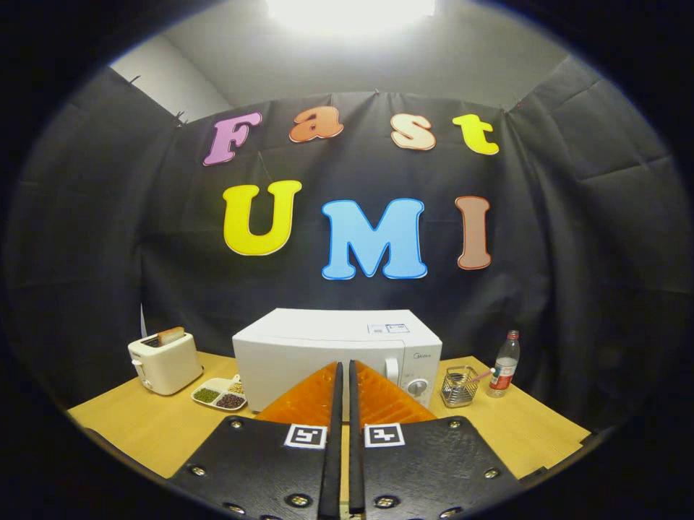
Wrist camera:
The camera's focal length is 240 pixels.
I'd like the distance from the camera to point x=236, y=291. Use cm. 76.6 centimetres
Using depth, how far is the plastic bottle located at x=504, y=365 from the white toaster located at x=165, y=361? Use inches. 32.6 inches
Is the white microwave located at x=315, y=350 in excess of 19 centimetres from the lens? yes
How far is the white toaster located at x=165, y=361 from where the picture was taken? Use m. 0.408 metres
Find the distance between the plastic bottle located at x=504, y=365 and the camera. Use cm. 40.7 centimetres
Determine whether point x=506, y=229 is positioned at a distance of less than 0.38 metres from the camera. no
